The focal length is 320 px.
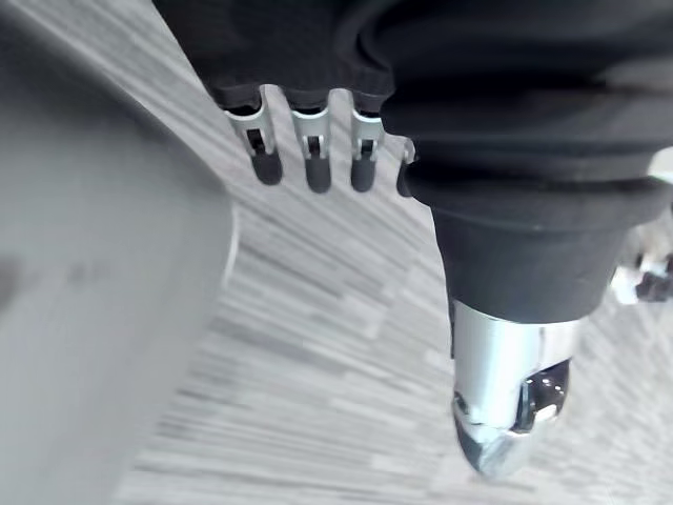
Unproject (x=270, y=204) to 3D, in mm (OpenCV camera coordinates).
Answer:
(-133, -104, 560)

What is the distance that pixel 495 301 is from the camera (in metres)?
0.085

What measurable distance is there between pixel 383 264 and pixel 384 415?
0.380 m

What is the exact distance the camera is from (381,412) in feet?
2.551

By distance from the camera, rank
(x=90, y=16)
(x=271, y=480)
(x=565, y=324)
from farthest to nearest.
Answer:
(x=271, y=480) → (x=90, y=16) → (x=565, y=324)

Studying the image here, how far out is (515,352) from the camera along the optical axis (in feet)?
0.417

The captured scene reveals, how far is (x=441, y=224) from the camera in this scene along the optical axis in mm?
86

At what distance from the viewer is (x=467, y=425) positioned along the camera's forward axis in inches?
6.03

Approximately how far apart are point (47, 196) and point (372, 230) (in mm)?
566

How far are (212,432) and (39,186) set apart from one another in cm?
54.3

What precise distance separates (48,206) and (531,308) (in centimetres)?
21.7

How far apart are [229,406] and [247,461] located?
129 millimetres

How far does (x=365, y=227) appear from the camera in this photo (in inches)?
26.45

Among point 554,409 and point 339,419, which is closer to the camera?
point 554,409

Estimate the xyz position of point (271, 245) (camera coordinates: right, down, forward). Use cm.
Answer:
(-13.4, -3.2, 57.3)

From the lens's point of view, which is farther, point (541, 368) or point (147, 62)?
point (147, 62)

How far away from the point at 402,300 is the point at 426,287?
0.079m

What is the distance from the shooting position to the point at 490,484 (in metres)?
1.061

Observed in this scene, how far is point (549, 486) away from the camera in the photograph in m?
1.292

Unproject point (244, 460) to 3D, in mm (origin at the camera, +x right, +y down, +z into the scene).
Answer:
(-195, 379, 608)

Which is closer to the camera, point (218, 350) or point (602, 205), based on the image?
point (602, 205)

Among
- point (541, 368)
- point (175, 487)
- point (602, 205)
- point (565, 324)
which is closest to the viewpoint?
point (602, 205)

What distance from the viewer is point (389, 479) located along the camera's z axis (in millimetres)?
824
